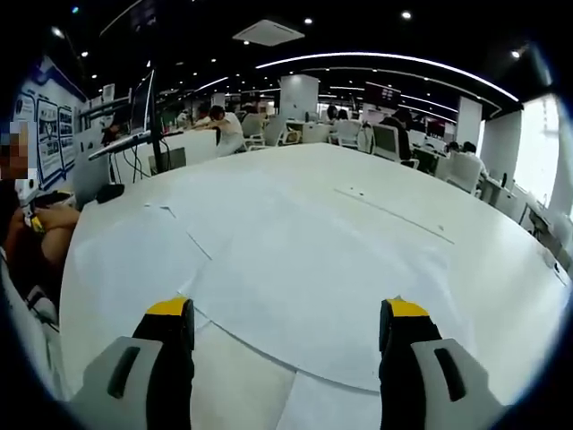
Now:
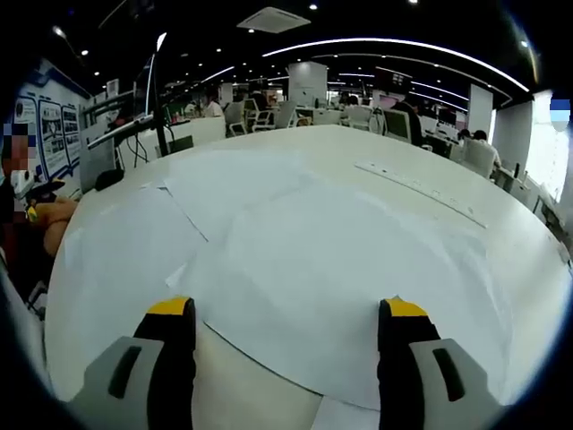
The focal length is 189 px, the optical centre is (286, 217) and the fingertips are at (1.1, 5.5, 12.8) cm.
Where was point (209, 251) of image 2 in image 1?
[212, 267]
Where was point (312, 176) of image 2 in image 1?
[296, 200]
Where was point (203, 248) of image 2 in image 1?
[207, 264]
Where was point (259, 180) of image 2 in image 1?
[250, 204]
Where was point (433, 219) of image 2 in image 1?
[401, 239]
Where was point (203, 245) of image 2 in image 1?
[206, 262]
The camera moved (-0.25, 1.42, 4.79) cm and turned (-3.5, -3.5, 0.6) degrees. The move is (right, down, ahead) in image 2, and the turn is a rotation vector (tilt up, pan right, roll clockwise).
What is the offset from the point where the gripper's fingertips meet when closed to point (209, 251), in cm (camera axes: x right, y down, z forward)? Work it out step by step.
In image 1: (212, 267)
Lens distortion: too large to triangulate
Depth by eye ≈ 15.8 cm
Right of the camera ≈ -6.9 cm
Down from the camera ≈ 3.0 cm
From the fingertips = (right, down, depth) − fingertips = (-6.9, 3.0, 15.8) − (1.1, 5.5, 12.8) = (-8.0, -2.5, 3.0) cm
If I closed now, would that point be between the fingertips? no
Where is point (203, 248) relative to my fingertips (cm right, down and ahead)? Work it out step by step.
In image 1: (207, 264)
Lens distortion: too large to triangulate
Depth by eye ≈ 16.1 cm
Right of the camera ≈ -7.7 cm
Down from the camera ≈ 2.9 cm
From the fingertips = (right, down, depth) − fingertips = (-7.7, 2.9, 16.1) − (1.1, 5.5, 12.8) = (-8.8, -2.6, 3.3) cm
If I closed now, would that point be between the fingertips? no
